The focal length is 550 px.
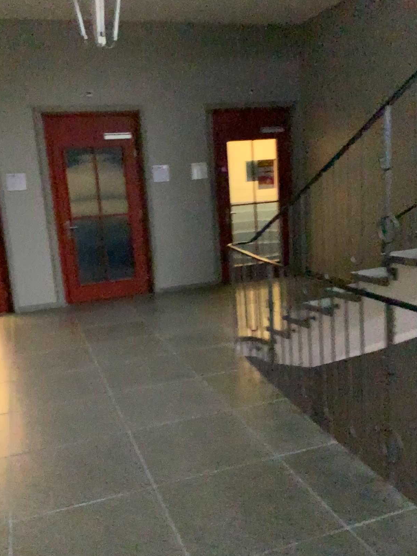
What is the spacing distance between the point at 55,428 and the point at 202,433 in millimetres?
950

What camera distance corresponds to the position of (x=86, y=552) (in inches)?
89.4

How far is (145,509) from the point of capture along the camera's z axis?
101 inches

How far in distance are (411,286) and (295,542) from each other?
5.79ft

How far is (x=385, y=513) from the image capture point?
239cm

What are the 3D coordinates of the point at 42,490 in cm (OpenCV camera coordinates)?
(-84, 107, 277)

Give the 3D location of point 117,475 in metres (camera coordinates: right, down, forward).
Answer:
(-0.48, 1.03, 2.87)

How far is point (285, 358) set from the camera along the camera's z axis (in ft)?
14.1

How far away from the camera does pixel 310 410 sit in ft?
11.4

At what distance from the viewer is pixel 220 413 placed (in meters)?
3.56

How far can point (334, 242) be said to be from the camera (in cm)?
397

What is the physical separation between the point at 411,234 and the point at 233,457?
1671mm

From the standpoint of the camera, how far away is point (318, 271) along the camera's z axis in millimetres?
4227

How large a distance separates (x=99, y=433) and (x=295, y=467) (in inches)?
48.3

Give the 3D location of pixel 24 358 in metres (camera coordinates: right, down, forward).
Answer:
(-1.65, 0.73, 4.92)

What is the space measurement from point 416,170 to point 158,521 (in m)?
2.36

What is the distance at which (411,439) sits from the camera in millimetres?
2490

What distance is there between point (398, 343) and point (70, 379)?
2703 mm
